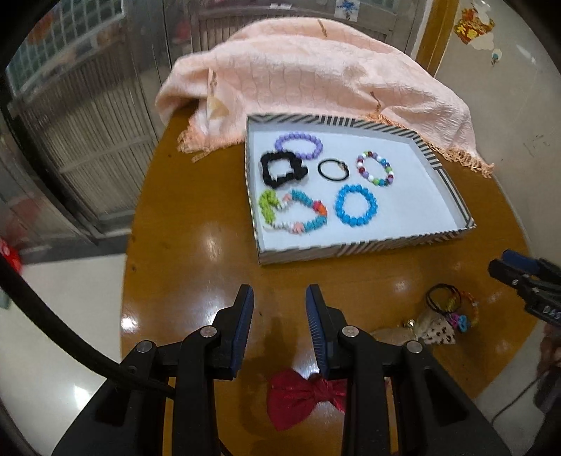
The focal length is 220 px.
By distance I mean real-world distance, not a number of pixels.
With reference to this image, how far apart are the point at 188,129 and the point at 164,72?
39.7 centimetres

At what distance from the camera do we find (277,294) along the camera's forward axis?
20.6cm

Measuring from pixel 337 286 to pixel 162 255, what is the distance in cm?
19.3

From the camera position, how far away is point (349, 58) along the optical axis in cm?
34.5

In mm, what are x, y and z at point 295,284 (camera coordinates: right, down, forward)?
(14, 49, 212)

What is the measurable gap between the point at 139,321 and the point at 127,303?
0.085 ft

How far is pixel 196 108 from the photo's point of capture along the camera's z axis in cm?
36.5

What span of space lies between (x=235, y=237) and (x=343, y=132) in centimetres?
26.1

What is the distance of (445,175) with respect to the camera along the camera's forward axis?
280 mm

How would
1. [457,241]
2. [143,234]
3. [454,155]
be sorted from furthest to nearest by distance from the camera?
[454,155] → [457,241] → [143,234]

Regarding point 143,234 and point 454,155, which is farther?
point 454,155

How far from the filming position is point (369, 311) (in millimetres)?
201

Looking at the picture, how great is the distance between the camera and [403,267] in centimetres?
22.8

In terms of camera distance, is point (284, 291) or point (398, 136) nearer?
point (284, 291)

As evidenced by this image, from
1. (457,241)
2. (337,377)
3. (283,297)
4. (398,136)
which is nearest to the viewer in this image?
(337,377)

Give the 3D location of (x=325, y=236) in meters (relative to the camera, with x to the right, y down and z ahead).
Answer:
(0.050, 0.001, 0.237)

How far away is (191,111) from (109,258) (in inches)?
44.72

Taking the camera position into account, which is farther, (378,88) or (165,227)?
(378,88)

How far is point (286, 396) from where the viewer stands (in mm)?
145

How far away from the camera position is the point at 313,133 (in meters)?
0.327

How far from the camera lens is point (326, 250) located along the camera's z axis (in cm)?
19.9

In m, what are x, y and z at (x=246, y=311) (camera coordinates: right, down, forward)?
(-0.017, 0.036, 0.098)
